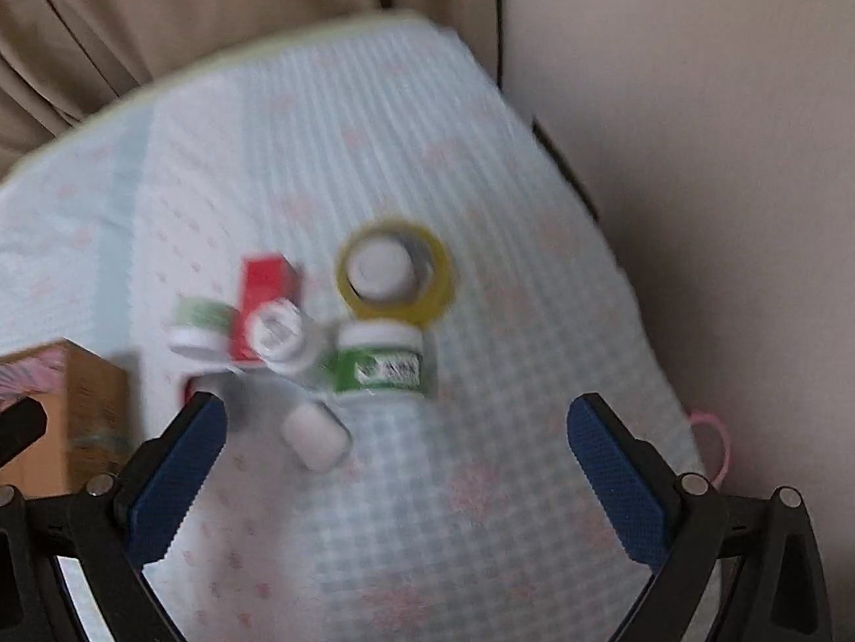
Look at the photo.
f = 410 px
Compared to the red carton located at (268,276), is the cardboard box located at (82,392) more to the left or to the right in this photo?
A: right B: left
B
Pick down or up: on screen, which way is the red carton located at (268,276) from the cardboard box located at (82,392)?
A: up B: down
A
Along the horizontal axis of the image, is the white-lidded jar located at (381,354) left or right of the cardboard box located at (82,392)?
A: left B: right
B
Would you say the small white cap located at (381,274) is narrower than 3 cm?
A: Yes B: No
B
